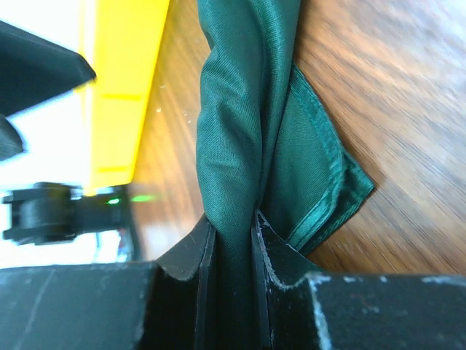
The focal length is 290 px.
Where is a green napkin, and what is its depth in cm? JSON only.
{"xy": [272, 156], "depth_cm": 13.5}
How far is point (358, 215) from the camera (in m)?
0.10
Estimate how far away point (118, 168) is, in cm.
39.7
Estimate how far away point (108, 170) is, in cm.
38.8
